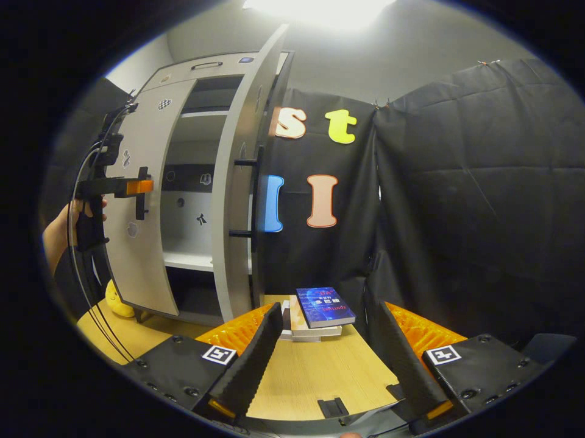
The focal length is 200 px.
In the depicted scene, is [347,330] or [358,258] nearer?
[347,330]

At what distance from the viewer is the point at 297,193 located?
106.3cm

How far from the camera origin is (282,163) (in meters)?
1.04

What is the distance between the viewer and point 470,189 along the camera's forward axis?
1.477ft

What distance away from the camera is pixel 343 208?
3.632 feet

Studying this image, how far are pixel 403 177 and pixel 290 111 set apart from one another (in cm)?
78.2

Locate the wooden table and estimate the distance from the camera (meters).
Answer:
(312, 371), 0.460 meters

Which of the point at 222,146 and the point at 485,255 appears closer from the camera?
the point at 222,146

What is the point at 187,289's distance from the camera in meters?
0.69

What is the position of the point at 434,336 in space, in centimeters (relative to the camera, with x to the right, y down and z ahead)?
(7.5, 7.6, 6.8)

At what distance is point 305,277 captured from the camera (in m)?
1.12

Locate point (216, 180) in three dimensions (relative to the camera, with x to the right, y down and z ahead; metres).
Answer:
(-0.085, -0.046, 0.200)

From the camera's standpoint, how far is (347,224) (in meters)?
1.11

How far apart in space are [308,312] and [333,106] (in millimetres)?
1308

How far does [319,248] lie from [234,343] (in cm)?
104.6

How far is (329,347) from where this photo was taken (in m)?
0.59

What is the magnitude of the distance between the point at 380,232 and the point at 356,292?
1.496 feet
